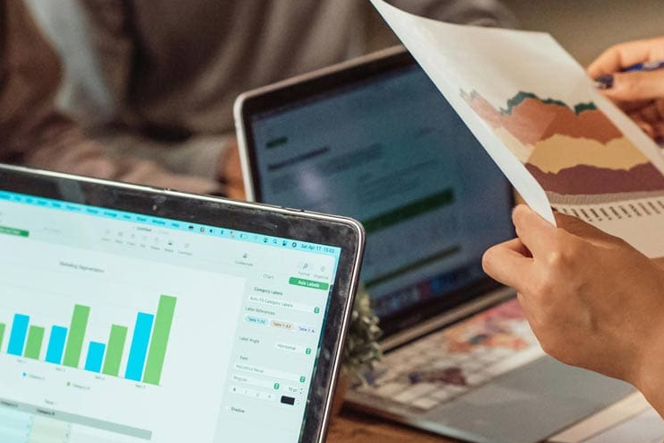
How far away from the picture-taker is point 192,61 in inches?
80.1

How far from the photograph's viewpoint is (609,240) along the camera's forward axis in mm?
815

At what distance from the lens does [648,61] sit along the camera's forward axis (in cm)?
119

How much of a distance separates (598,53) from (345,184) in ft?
11.9

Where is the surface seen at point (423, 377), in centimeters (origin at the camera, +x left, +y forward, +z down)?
(-9, 115, 15)

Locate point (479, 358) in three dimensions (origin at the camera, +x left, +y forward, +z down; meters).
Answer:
(-0.15, 1.19, 0.14)

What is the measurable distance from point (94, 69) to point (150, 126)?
0.15 metres

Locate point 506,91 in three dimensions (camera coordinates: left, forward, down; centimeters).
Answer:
(-13, 90, -10)

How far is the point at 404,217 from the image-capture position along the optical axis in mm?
1222

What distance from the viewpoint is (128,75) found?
6.55 feet

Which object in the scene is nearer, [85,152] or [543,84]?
[543,84]

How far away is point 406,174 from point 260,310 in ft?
1.36

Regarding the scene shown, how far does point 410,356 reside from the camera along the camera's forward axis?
47.2 inches

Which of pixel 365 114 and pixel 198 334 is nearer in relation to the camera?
pixel 198 334

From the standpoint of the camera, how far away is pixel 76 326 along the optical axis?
90 centimetres

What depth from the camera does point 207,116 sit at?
2.03 meters

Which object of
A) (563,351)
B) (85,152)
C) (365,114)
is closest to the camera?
(563,351)

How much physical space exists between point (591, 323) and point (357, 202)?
436 mm

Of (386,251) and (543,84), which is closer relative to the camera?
(543,84)

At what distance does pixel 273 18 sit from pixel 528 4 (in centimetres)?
399

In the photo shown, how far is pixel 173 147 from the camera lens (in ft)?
5.91

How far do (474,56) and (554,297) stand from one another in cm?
22

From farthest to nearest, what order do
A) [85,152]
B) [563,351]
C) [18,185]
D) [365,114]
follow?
1. [85,152]
2. [365,114]
3. [18,185]
4. [563,351]
